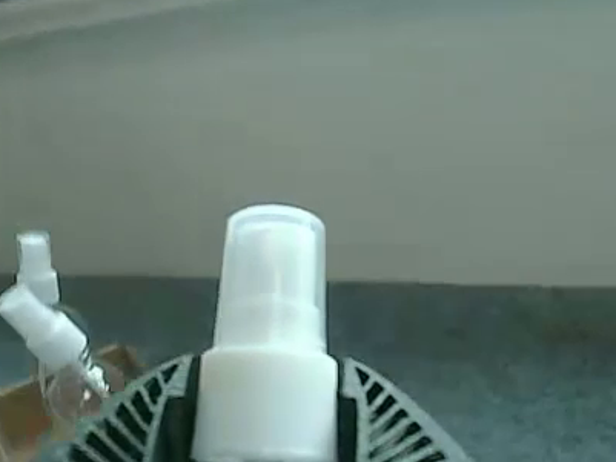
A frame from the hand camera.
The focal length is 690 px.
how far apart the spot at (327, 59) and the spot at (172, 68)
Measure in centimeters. 12.7 centimeters
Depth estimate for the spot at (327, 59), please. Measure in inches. 19.2 inches
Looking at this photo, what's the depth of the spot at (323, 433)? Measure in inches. 4.5 inches
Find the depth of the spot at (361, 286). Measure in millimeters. 554 millimeters
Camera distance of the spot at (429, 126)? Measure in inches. 19.1 inches
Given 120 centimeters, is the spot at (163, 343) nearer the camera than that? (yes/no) Yes
